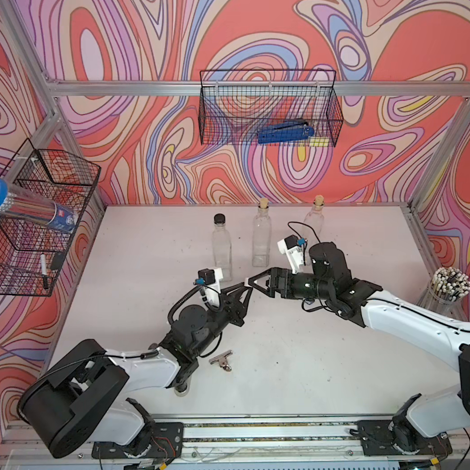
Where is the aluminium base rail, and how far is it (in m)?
(312, 437), 0.764 m
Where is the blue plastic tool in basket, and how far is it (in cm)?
(296, 131), 91.6 cm
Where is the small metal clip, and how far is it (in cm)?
(222, 358), 87.0 cm
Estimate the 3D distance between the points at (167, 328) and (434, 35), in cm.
95.4
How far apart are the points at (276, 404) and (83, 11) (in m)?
1.057
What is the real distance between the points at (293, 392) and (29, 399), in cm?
58.8
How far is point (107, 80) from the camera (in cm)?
90.4
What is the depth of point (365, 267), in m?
1.066
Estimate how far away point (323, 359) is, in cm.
87.7
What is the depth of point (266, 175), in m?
1.172
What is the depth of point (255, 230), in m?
0.946
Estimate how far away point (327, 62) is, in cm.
89.5
